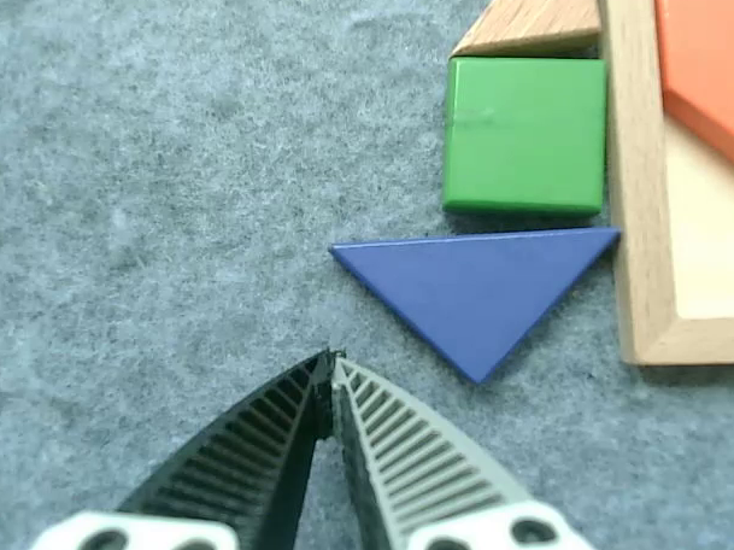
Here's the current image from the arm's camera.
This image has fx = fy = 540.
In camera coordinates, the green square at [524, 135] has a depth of 0.12 metres.
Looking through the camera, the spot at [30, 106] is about 0.14 metres away.
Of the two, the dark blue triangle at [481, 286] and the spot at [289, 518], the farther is the dark blue triangle at [481, 286].
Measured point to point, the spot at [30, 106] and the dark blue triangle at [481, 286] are 0.12 metres apart.
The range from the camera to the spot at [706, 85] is 0.12 metres.
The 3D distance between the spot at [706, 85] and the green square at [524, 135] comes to 0.04 metres.
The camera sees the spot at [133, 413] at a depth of 0.13 metres.
